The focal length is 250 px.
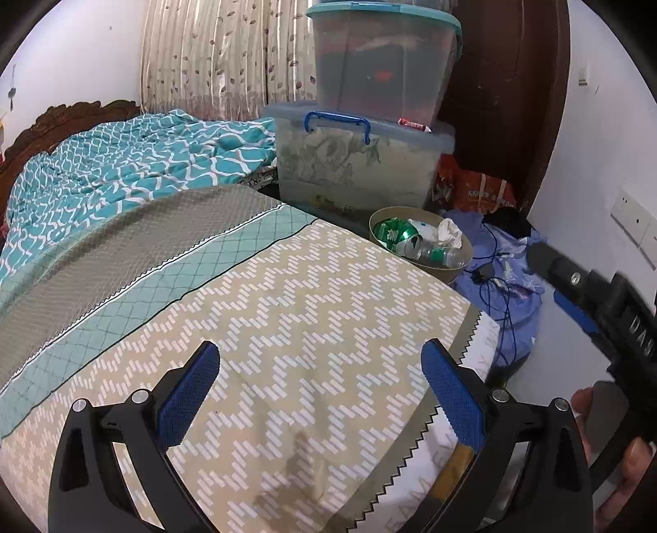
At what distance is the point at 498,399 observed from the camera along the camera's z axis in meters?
0.061

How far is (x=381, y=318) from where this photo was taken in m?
0.281

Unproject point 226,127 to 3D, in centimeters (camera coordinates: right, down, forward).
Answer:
(-39.3, -60.5, 84.1)

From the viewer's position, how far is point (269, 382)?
0.212 metres

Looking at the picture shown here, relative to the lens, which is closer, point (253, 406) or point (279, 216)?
point (253, 406)

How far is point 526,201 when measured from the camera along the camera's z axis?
2.991 ft

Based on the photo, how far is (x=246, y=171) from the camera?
614 millimetres

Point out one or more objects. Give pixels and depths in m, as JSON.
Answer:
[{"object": "teal patterned quilt", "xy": [123, 164], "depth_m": 0.788}]

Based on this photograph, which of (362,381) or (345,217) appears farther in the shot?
(345,217)

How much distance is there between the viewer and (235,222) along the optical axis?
421 millimetres

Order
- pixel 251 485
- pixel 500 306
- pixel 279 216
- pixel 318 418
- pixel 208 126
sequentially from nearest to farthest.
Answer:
1. pixel 251 485
2. pixel 318 418
3. pixel 279 216
4. pixel 500 306
5. pixel 208 126

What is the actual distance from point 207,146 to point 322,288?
2.669 feet

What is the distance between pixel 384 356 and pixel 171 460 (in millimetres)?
228

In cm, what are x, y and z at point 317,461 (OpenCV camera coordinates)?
(-0.5, 14.8, 16.2)

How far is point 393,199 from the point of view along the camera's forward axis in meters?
0.552

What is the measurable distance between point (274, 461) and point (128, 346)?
202 mm

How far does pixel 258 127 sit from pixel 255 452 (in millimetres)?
936

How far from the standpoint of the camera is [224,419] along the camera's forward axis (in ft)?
0.589
